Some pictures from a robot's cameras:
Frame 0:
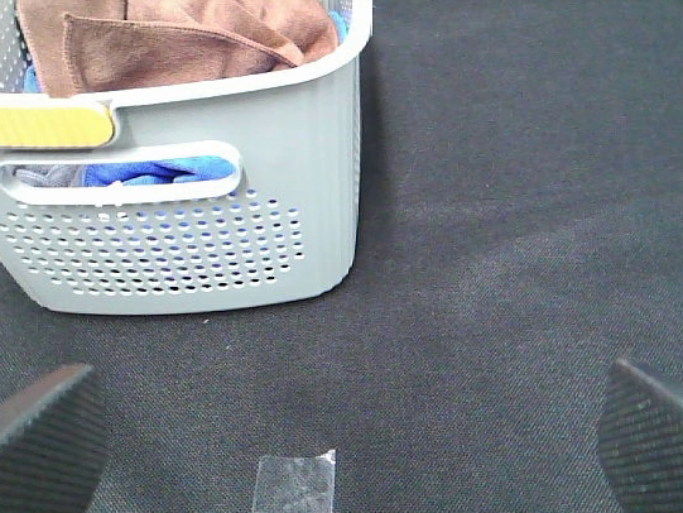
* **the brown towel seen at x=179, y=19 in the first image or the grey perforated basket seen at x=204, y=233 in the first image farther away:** brown towel
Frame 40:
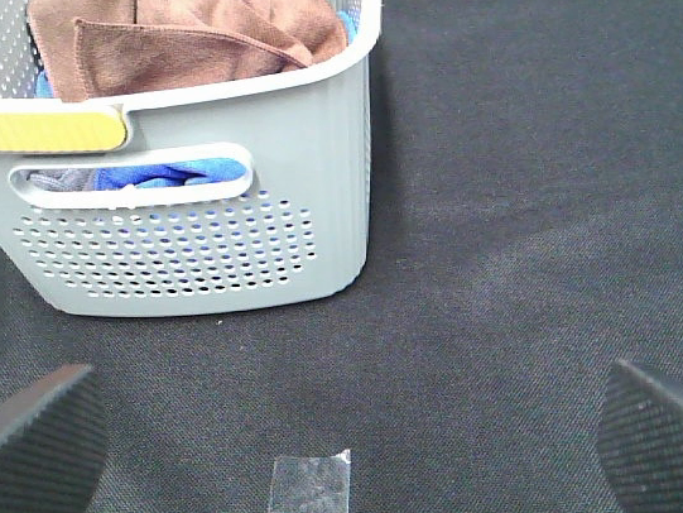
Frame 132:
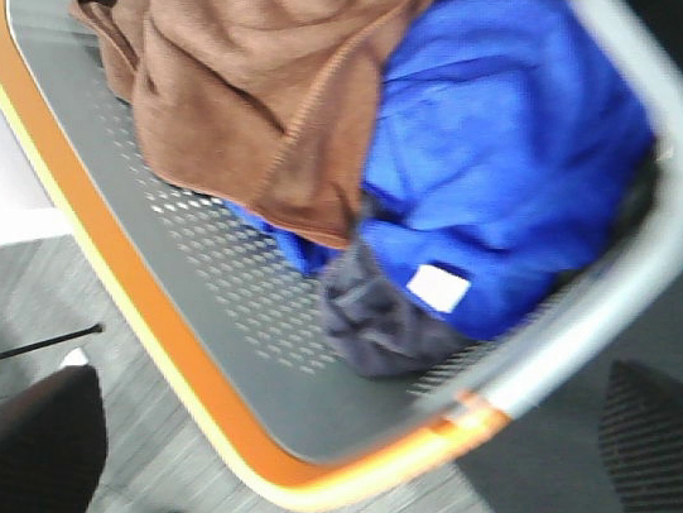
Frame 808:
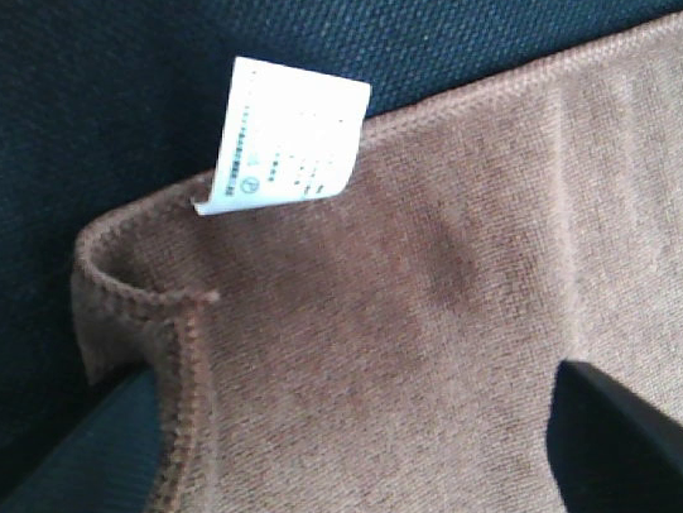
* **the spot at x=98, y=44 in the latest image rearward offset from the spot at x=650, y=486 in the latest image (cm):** 3.0
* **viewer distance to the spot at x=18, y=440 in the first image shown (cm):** 9.3
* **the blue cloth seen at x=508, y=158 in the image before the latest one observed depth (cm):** 31.4
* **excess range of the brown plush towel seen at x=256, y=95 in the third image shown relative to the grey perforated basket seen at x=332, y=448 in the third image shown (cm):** 7.4
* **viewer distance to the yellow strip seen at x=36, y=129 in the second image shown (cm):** 28.4
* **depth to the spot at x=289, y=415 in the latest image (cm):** 13.7
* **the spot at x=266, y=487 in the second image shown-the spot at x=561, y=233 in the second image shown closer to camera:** spot at x=266, y=487 in the second image shown
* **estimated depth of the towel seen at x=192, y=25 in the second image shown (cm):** 47.5
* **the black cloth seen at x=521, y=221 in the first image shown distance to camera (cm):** 47.1
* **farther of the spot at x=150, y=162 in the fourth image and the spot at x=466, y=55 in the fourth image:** spot at x=466, y=55 in the fourth image
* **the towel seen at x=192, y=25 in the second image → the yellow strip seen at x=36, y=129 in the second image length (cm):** 22.6
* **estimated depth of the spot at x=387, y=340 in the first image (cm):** 41.2
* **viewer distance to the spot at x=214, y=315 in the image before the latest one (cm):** 36.2
